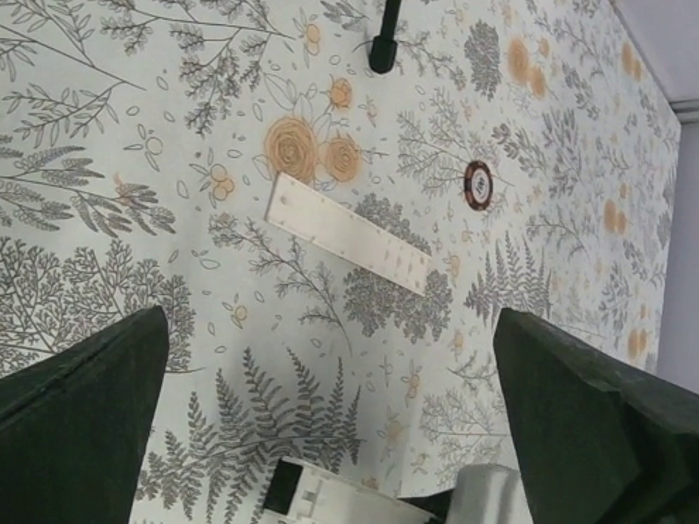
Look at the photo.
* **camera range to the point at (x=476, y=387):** 49.1 centimetres
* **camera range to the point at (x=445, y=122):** 44.7 centimetres
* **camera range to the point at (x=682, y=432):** 7.5 centimetres
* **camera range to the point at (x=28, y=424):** 8.2 centimetres
